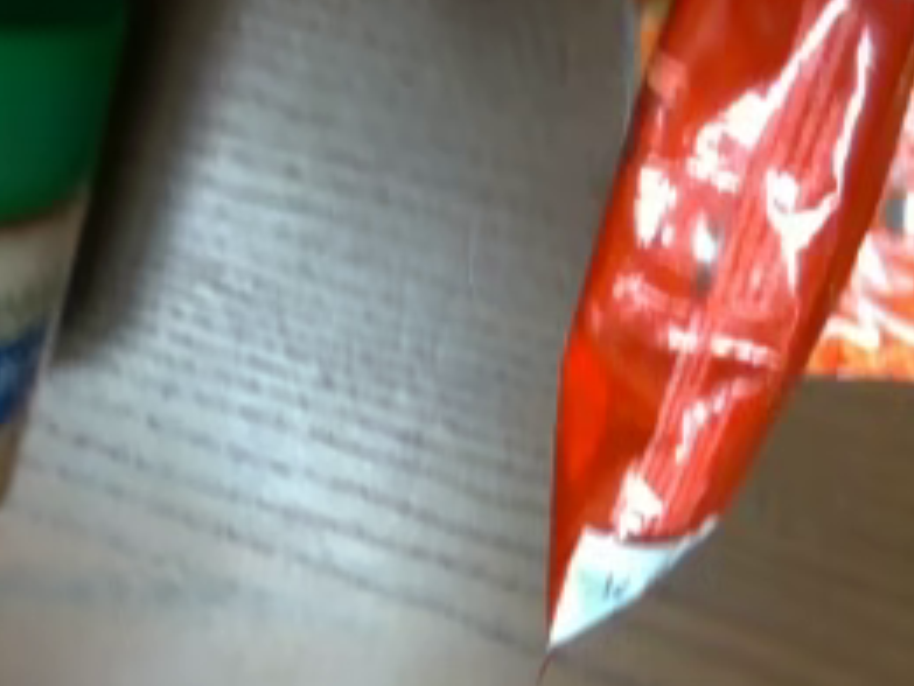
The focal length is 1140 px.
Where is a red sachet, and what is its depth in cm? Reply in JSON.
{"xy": [751, 173], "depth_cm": 12.9}
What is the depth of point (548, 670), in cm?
22.0
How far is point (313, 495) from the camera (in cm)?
20.7
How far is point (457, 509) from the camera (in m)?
0.205
